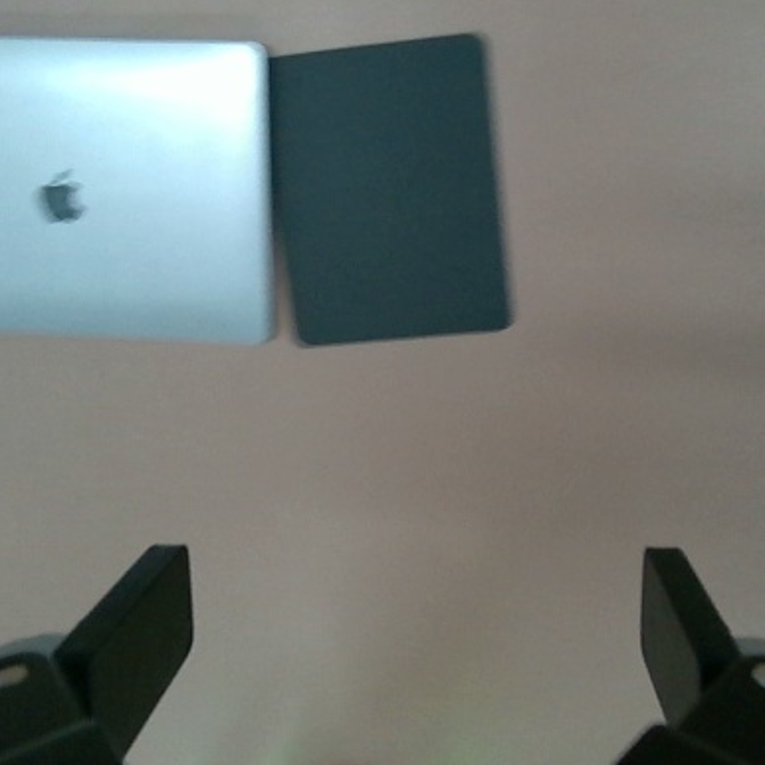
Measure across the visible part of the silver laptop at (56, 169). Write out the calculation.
Actual size ≈ 21.1 cm
Endpoints: (53, 334), (59, 40)
Size in pixels = √((59 - 53)² + (334 - 40)²) = 294 px
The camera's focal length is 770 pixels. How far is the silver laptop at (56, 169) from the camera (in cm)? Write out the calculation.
Distance = focal length · actual size / size in pixels = 770 · 21.1 / 294 = 55.3 cm
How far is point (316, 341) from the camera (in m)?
0.57
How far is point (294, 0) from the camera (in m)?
0.51
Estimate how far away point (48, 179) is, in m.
0.54
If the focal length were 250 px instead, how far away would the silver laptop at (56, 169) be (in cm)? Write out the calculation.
Distance = focal length · actual size / size in pixels = 250 · 21.1 / 294 = 17.9 cm
